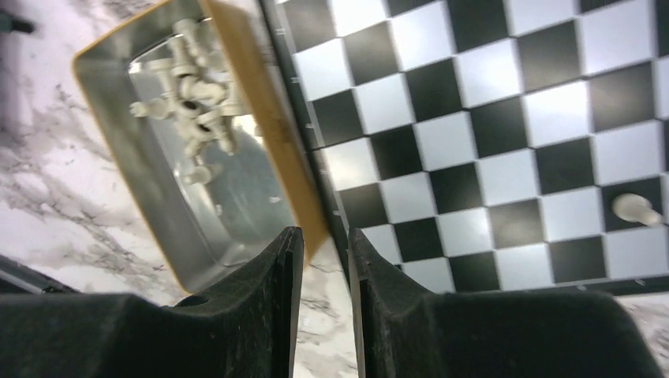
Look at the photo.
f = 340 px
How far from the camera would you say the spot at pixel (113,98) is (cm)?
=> I'd say 25.4 cm.
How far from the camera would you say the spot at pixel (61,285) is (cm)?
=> I'd say 38.0 cm.
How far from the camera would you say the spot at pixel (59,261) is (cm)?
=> I'd say 36.9 cm.
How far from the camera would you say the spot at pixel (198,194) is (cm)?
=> I'd say 29.0 cm.
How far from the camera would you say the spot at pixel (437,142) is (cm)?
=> I'd say 21.6 cm.
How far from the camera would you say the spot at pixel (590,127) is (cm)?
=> I'd say 19.3 cm.
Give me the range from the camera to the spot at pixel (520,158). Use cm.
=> Roughly 20.7 cm from the viewpoint.
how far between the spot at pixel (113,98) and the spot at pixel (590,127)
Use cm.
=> approx 31.9 cm
